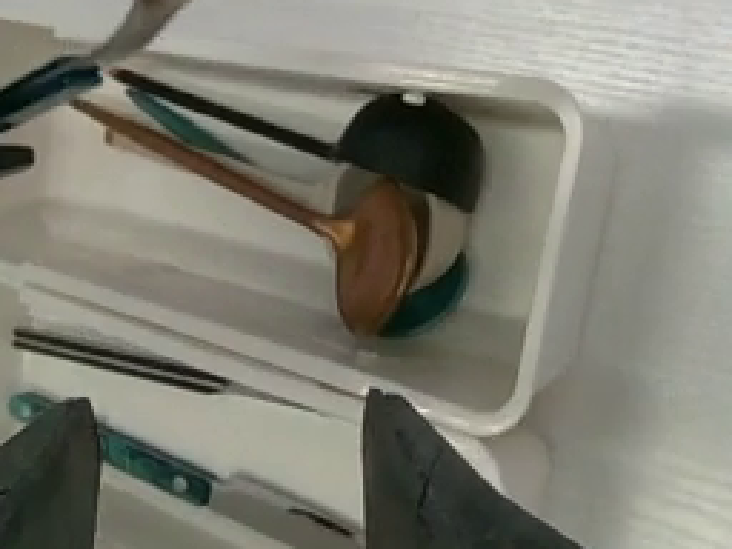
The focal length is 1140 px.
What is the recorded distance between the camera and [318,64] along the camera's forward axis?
1.119 feet

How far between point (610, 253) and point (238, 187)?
12.8 cm

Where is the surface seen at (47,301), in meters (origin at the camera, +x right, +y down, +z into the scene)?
(-0.116, 0.010, 0.401)

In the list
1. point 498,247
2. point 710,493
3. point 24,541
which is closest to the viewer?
point 24,541

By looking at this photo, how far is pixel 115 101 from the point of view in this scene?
0.458 m

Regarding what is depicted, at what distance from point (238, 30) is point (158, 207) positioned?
0.254 ft

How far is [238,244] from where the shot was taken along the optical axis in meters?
0.428

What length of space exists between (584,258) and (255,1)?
0.549 feet

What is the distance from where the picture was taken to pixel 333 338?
0.371m

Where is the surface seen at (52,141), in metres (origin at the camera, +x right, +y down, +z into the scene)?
(-0.136, -0.058, 0.479)

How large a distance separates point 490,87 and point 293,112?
119 mm

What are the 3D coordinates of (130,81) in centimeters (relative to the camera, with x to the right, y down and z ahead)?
(-9.5, -7.7, 44.7)

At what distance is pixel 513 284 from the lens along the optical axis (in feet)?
1.210

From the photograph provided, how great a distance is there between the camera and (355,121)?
355mm

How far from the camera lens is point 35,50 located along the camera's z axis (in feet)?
1.510

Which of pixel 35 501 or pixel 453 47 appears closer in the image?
pixel 35 501

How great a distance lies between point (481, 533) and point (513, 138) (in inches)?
11.07

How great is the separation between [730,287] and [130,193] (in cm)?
23.7

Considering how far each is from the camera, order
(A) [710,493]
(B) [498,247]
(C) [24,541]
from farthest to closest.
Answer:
(B) [498,247] → (A) [710,493] → (C) [24,541]

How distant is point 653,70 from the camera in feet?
1.144

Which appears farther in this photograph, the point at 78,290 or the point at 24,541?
the point at 78,290

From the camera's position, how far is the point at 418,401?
1.063 ft
